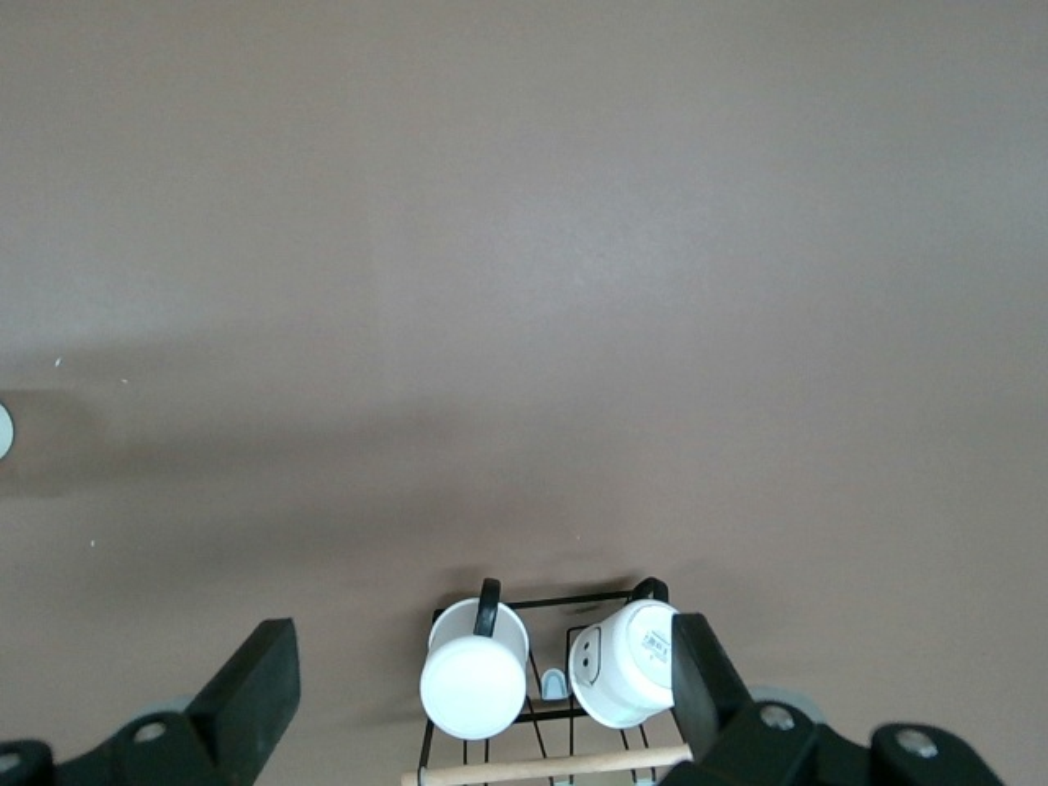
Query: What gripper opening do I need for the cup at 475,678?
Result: Approx. 8.0 cm
